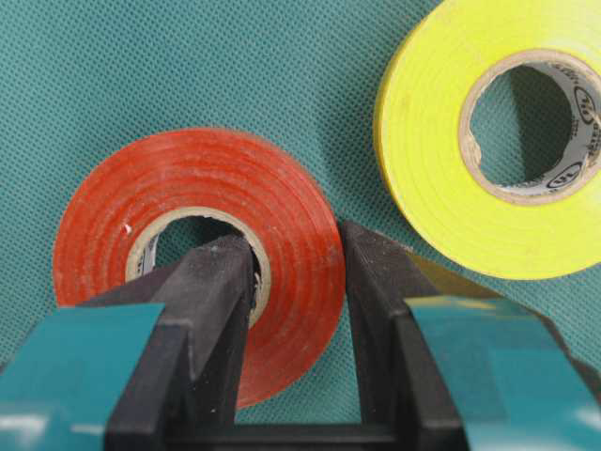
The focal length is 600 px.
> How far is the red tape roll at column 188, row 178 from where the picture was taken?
12.9 cm
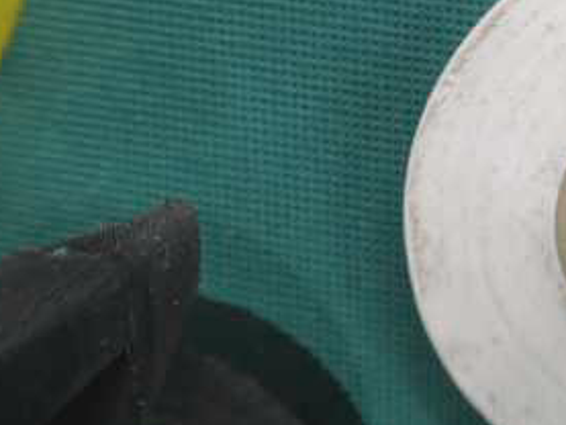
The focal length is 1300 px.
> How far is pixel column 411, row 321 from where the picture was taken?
18.8 cm
